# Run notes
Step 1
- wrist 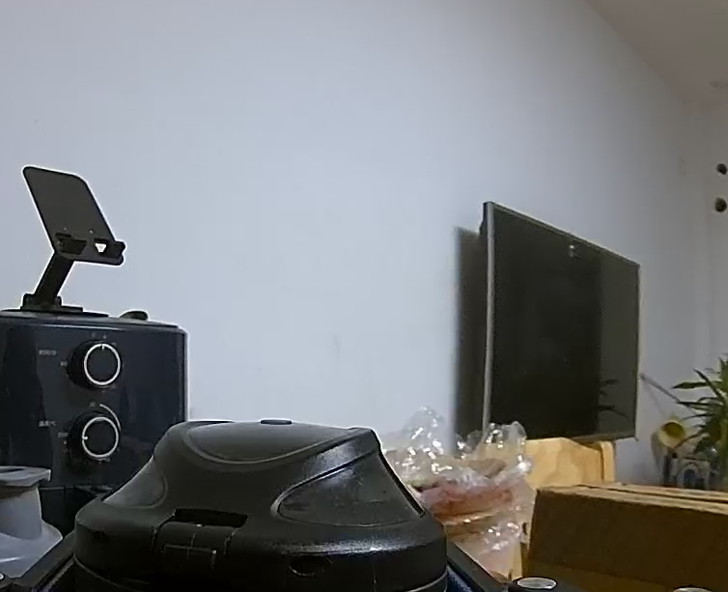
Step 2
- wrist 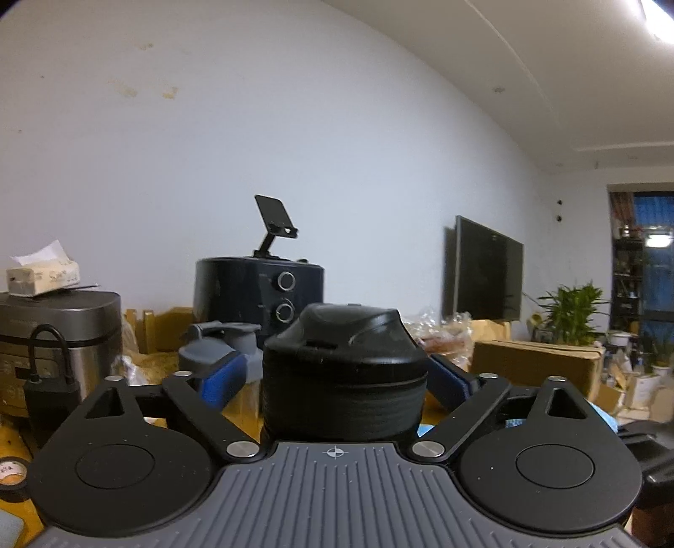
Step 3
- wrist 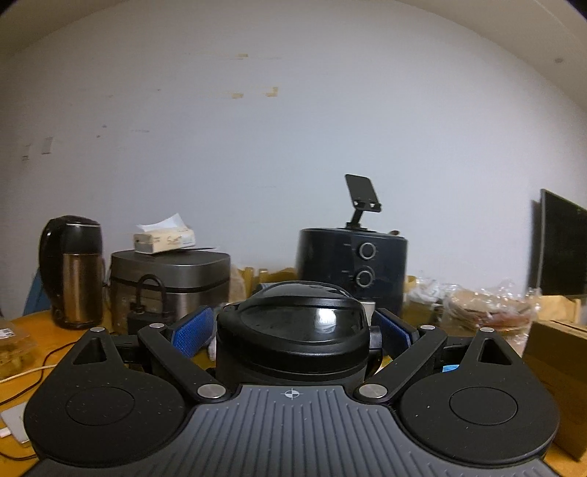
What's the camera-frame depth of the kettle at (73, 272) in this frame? 49 cm
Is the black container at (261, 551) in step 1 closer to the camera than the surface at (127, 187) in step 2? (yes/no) yes
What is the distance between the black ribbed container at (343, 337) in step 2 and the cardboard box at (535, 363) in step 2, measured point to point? 46 cm
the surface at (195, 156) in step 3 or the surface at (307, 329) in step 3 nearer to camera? the surface at (307, 329) in step 3
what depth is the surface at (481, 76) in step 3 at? 98 cm
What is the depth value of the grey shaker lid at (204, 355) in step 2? 27 cm
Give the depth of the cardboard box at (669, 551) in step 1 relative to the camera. 47 cm
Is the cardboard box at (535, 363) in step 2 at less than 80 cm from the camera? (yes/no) yes
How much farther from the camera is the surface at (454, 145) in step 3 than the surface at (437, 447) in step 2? 93 cm
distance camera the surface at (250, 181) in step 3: 98 cm
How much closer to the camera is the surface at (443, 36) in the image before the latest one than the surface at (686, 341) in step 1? 169 cm
